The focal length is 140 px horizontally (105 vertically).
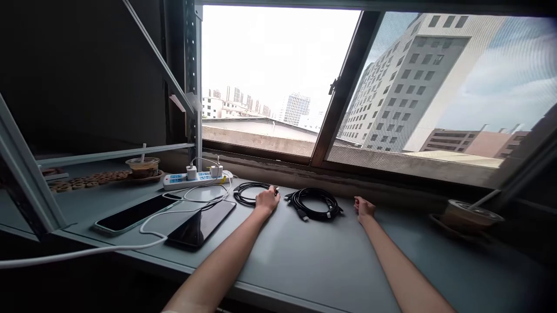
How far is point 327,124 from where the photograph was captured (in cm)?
53.7

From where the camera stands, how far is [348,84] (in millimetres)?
484

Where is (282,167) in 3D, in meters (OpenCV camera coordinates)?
(0.018, 0.066, 0.624)

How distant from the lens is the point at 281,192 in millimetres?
517

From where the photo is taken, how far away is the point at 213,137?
2375 mm

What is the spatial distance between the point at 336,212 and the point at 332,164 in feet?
0.862

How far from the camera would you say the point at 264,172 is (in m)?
0.637

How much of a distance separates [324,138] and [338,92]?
223 mm

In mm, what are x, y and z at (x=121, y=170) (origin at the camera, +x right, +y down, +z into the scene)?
(-727, 85, 635)

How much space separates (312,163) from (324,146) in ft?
0.358

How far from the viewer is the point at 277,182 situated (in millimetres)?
617

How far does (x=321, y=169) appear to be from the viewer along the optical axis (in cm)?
60.5

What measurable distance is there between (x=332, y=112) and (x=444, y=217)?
585mm

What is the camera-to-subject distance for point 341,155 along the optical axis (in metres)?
2.122

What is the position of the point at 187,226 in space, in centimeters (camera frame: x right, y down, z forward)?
(-20.6, 21.0, 31.1)

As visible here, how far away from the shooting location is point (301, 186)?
59.3 cm
